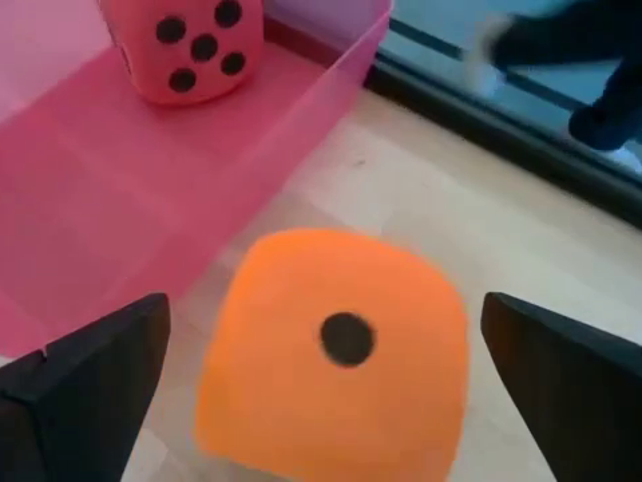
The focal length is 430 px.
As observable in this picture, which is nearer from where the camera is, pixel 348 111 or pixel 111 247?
pixel 111 247

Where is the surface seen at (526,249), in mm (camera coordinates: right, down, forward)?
(126, 5, 277)

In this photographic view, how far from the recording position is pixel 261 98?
29.5cm

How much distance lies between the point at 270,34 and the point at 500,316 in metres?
0.289

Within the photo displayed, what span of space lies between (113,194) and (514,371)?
22.4 centimetres

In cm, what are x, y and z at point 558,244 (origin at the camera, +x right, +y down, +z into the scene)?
(14.9, 0.2, 28.3)

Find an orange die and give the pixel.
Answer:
(327,351)

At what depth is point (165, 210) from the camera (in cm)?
24.1

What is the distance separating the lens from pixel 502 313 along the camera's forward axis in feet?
0.334

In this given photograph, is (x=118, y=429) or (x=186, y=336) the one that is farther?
(x=186, y=336)

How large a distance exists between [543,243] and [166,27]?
261 millimetres

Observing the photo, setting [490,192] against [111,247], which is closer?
[111,247]

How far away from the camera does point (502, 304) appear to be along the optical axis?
102 millimetres

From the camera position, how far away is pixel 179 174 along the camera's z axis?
0.255m

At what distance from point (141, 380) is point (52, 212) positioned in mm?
188

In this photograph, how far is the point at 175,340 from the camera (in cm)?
20.7

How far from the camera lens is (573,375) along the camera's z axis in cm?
8.1

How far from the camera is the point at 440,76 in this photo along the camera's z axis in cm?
30.5
